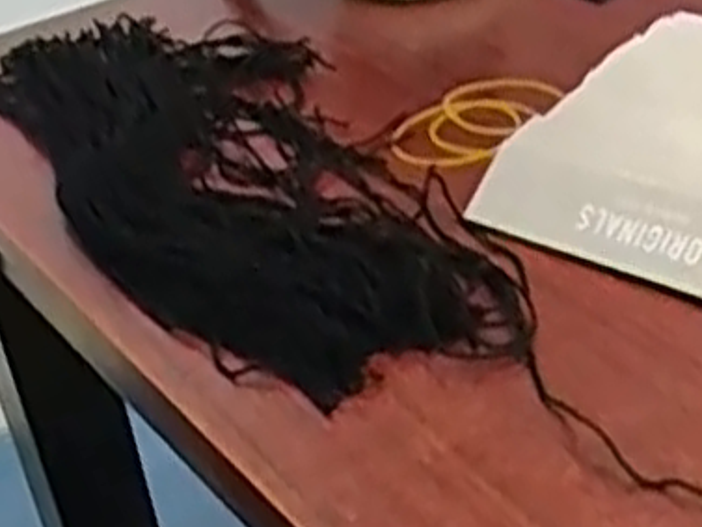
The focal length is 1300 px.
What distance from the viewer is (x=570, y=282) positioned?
1.346ft

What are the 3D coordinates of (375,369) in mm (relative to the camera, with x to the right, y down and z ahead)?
(7, 31, 376)

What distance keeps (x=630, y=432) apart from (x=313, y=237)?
0.424 feet

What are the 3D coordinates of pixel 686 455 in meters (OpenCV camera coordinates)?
(0.087, 0.050, 0.335)

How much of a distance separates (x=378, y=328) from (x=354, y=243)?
0.046 meters

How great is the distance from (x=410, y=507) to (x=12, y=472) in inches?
46.83

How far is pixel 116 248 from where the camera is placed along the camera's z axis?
0.435m

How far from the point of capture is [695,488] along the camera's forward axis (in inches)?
12.83

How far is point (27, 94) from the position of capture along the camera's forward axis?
1.758 ft

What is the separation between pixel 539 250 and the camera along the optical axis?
1.393ft

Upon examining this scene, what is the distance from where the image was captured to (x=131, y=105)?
51.6 cm

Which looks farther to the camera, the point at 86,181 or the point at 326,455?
the point at 86,181

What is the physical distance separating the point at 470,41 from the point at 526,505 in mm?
328

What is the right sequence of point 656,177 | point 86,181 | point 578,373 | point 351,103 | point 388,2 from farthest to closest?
point 388,2 → point 351,103 → point 86,181 → point 656,177 → point 578,373

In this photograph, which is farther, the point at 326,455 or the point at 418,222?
the point at 418,222

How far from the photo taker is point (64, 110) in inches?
20.22

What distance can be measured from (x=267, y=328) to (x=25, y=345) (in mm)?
242

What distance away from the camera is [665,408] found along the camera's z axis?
1.158 ft

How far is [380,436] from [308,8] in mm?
335

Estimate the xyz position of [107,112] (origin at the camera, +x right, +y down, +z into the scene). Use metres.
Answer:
(-0.096, -0.059, 0.509)

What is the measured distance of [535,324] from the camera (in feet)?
1.275

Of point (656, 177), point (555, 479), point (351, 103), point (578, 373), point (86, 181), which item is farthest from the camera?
point (351, 103)

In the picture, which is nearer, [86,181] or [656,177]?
[656,177]
